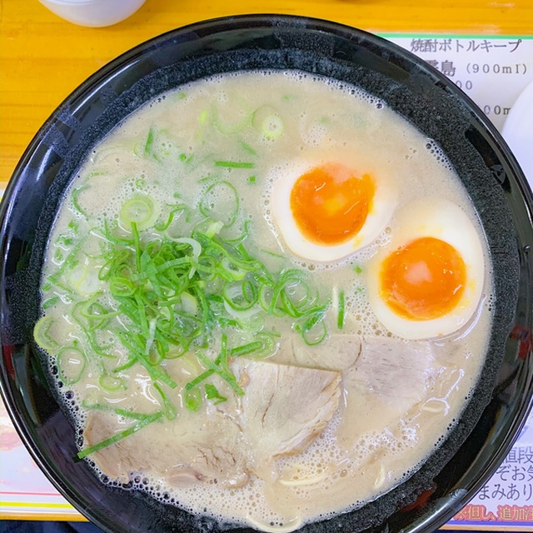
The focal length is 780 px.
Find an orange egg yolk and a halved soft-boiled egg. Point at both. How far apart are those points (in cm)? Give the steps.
Orange egg yolk: pixel (423, 279), depth ≈ 30.2 cm
Halved soft-boiled egg: pixel (428, 271), depth ≈ 30.2 cm
Offset in the image plane ≈ 0.3 cm
Depth offset = 30.2 - 30.2 = 0.0 cm
Total distance = √(offset in the image plane² + depth offset²) = √(0.3² + 0.0²) = 0.3 cm
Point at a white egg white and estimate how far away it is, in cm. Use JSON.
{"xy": [450, 233], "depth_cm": 30.6}
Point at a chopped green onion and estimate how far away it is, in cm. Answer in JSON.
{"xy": [119, 435], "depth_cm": 31.1}
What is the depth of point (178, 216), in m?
0.314
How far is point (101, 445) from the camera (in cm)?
31.0
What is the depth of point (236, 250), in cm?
30.9
